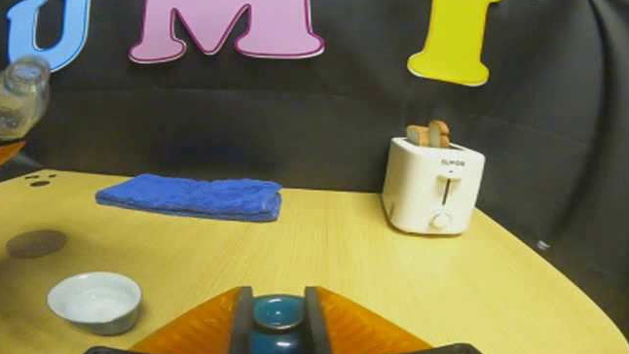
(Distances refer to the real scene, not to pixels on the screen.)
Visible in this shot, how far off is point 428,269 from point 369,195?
31.4 cm

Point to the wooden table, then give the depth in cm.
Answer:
(352, 258), 37.8 cm

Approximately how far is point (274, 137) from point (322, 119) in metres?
0.108

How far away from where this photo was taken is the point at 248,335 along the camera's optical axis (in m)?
0.091

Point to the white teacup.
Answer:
[94,301]

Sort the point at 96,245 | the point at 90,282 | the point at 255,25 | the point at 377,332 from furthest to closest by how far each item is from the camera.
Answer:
the point at 255,25, the point at 96,245, the point at 90,282, the point at 377,332

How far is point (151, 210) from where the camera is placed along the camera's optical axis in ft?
1.523

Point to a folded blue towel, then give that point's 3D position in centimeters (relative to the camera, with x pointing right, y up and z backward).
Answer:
(192, 195), at (-22.4, -3.8, -51.2)

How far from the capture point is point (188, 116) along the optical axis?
0.566 meters

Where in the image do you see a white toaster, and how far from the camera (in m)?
(433, 188), 0.429 m

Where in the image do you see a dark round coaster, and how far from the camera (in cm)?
(36, 243), 27.1 cm

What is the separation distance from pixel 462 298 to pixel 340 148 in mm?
419

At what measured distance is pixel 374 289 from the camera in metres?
0.307

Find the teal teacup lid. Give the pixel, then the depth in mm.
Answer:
(278,321), 113 mm

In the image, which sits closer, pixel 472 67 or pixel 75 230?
pixel 75 230

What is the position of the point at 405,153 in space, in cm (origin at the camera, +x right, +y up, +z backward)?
(14.8, 4.5, -46.0)

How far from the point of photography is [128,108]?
544mm

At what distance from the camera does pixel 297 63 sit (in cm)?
51.8

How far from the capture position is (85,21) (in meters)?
0.400

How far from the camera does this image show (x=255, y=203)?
49.3 cm

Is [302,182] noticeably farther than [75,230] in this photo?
Yes

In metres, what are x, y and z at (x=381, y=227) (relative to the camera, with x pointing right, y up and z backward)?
(0.116, -0.095, -0.491)

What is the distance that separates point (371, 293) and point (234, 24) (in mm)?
540
